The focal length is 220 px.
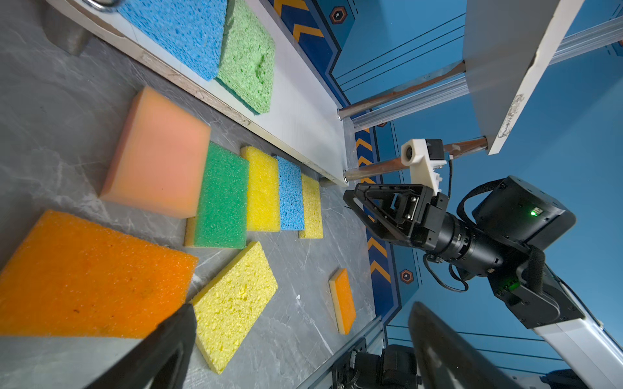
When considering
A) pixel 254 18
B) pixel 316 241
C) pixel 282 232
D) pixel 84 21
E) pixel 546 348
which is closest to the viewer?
pixel 84 21

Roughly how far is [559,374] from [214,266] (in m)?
0.568

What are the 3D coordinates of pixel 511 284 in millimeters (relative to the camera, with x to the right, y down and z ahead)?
(249, 105, 261)

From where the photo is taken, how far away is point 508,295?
0.263 meters

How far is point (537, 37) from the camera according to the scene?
18.2cm

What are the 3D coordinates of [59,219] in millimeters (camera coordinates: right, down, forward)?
(-164, 18, 147)

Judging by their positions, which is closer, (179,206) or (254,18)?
(179,206)

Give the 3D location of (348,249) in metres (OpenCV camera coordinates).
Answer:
(0.132, 0.160, 0.635)

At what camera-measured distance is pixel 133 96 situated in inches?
8.56

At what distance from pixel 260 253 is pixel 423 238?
20.9 centimetres

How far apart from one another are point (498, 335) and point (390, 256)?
34.0 centimetres

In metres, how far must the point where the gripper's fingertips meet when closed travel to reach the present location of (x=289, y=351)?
0.316

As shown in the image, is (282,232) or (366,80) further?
(366,80)

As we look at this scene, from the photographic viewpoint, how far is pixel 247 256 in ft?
0.935

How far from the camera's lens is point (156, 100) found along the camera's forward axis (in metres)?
0.206

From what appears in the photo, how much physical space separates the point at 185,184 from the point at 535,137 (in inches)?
37.60

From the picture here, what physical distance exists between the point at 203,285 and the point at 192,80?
0.658 ft

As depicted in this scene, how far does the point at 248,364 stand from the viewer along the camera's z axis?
277 mm

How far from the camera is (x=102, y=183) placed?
0.186 m

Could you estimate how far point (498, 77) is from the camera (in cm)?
28.2

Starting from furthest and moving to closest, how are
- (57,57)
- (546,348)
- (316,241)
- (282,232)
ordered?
(546,348) → (316,241) → (282,232) → (57,57)

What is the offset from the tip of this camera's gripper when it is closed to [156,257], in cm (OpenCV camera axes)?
(-12.8, 0.4, 9.8)

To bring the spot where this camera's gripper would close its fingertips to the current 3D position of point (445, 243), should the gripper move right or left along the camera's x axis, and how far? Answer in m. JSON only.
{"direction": "right", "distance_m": 0.181}

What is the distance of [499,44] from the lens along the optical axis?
258 millimetres

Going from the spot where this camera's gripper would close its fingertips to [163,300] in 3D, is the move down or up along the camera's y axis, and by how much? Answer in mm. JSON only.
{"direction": "down", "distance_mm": 39}

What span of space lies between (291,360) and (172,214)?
0.289 m

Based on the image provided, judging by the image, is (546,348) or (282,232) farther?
(546,348)
